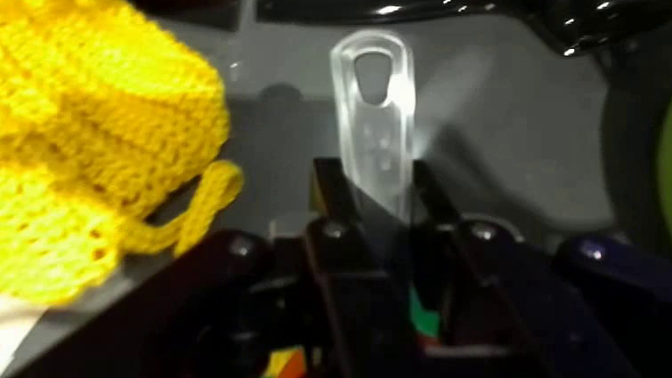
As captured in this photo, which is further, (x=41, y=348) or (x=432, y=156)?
(x=432, y=156)

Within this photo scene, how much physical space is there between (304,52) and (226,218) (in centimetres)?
10.4

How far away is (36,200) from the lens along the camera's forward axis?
275 millimetres

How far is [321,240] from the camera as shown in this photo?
126 millimetres

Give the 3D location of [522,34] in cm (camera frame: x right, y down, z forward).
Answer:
(10.7, -9.0, 38.8)

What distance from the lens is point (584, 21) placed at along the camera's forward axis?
38.0cm

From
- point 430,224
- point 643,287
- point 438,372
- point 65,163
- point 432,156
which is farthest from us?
point 432,156

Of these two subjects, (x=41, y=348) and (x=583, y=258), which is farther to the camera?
(x=41, y=348)

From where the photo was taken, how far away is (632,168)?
1.244ft

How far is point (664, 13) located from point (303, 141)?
218mm

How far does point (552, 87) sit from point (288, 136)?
15.3cm

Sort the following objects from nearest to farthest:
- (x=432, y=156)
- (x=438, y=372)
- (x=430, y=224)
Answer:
(x=438, y=372)
(x=430, y=224)
(x=432, y=156)

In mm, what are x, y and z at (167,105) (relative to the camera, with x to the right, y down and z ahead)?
(-83, -41, 315)

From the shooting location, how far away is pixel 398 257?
0.159 m

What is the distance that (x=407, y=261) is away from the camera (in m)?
0.160

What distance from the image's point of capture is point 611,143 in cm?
38.1

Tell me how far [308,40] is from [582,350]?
29.4cm

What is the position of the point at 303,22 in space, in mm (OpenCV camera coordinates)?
(-19, -95, 366)

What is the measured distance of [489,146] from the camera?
371mm

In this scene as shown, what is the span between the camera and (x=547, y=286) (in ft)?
0.357

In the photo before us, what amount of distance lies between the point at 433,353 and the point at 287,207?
0.247m

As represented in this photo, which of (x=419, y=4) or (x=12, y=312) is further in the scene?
(x=419, y=4)
